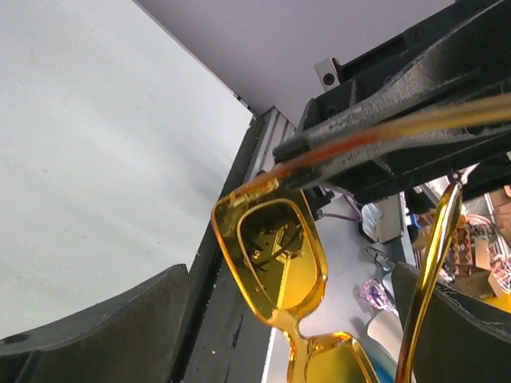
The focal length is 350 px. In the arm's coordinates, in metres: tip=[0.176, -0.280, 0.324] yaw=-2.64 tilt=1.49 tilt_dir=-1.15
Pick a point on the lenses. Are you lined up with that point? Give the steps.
Lenses: at (273, 257)
Going straight down, the gripper lands at: (277, 266)
Gap right in the picture: about -0.003 m
Gap up in the picture: about 0.003 m
Picture right, in the arm's axes = (cos(yaw), sin(yaw)) = (cos(-2.64), sin(-2.64)) = (-0.877, -0.481)
Picture up, in the arm's axes = (-sin(yaw), cos(yaw)) = (0.481, -0.877)
Move = gap right * picture right + gap up * picture up = -0.003 * (-0.877, -0.481) + 0.003 * (0.481, -0.877) = (0.004, -0.001) m
New position = tip + move = (0.176, -0.280) + (0.004, -0.001) = (0.180, -0.281) m
Distance to move = sqrt(0.004^2 + (-0.001)^2) = 0.004 m
Lined up (within 0.02 m)? 0.004 < 0.02, so yes
